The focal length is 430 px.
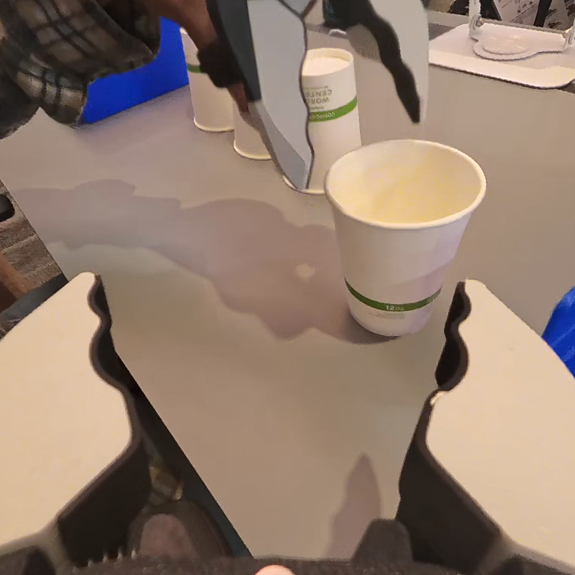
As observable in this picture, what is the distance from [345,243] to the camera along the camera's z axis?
10.14 inches

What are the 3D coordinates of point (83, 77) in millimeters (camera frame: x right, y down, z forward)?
(-142, -146, 298)

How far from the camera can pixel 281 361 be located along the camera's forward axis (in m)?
0.30

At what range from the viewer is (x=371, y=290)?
0.27 meters

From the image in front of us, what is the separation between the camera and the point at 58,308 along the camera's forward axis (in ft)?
0.33

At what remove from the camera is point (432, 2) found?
3.21 meters

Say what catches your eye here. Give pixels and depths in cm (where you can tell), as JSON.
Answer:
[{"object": "grey table", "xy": [265, 398], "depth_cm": 28.4}, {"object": "green band", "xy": [394, 307]}]

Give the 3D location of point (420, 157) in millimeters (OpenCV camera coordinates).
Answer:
(84, -82, 275)

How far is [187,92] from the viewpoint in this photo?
2.179 feet

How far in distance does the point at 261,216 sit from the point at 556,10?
1.77 metres

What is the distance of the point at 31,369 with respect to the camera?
8.4 cm

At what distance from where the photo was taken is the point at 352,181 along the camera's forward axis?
0.904 feet

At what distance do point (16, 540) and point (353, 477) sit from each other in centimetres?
21.4
